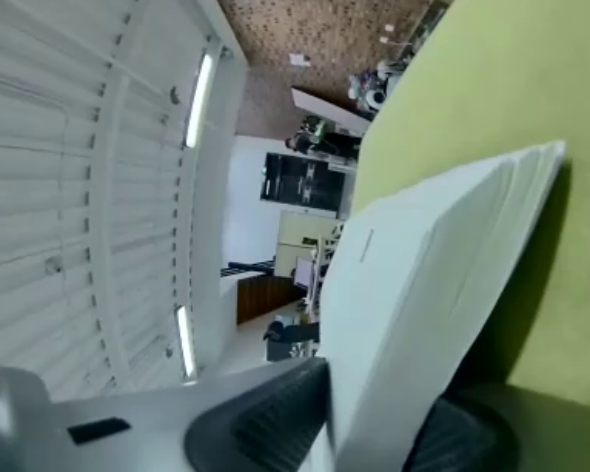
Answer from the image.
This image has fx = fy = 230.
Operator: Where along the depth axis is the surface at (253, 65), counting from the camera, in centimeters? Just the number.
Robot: 386.8
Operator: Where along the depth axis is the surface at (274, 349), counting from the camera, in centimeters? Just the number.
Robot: 331.4
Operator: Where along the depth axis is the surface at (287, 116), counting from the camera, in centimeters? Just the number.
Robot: 629.6
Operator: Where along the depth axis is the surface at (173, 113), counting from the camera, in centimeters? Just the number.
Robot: 300.9
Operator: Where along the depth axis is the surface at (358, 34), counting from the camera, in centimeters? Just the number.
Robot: 249.8
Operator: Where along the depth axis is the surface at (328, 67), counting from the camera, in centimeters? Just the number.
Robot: 347.2
